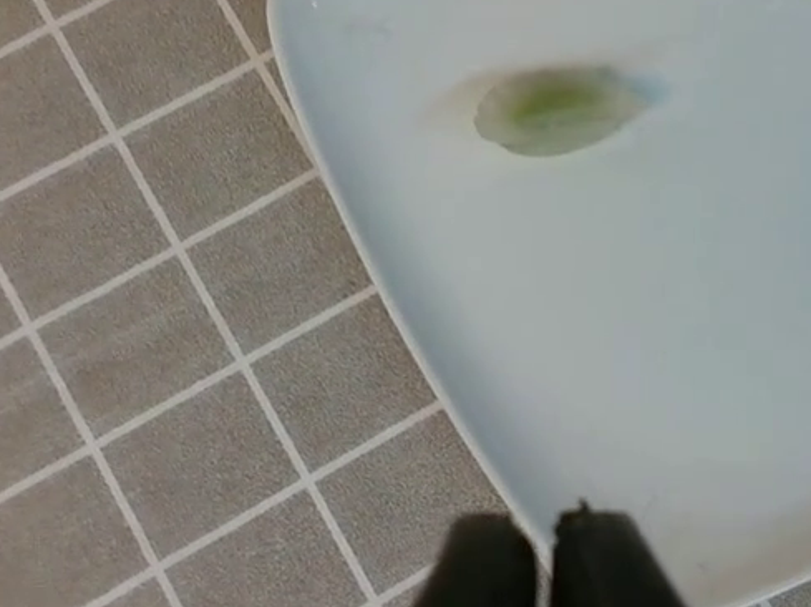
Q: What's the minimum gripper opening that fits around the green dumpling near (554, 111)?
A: 0.026 m
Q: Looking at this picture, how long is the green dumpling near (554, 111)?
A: 0.051 m
